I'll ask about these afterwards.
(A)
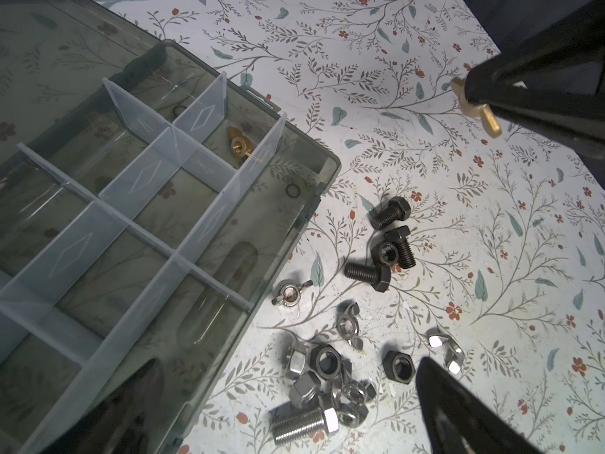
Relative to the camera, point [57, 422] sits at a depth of 133 mm.
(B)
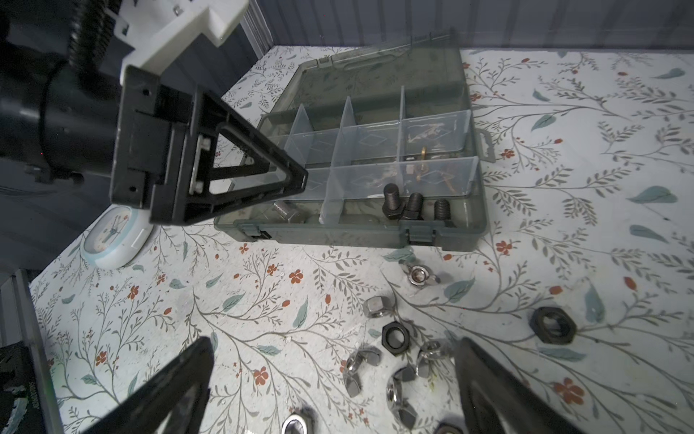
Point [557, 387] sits 175 mm from the camera.
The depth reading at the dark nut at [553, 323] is 193 mm.
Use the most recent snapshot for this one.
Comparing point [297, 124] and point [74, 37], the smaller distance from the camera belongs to point [74, 37].
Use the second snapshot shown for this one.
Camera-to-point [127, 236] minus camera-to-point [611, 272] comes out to 171 mm.
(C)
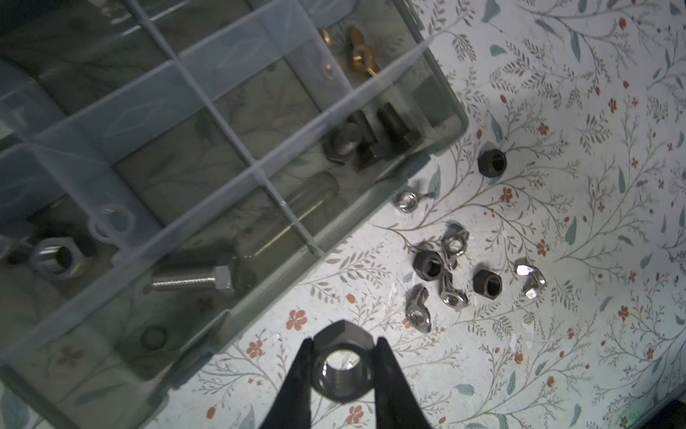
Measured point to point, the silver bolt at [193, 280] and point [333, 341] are 118 mm apart.
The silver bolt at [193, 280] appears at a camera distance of 155 mm.
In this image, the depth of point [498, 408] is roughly 250 mm.
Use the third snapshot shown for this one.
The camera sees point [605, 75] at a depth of 301 mm.
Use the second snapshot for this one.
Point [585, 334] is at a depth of 185 mm.
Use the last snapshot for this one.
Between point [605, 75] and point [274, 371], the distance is 487 mm.
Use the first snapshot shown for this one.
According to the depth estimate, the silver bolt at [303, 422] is 191 mm from the camera.
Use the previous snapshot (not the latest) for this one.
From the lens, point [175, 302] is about 317 mm away.
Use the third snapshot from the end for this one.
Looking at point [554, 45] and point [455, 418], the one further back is point [554, 45].
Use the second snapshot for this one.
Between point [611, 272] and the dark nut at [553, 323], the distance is 65 mm.
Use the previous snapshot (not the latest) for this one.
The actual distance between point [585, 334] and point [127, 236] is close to 544 mm.
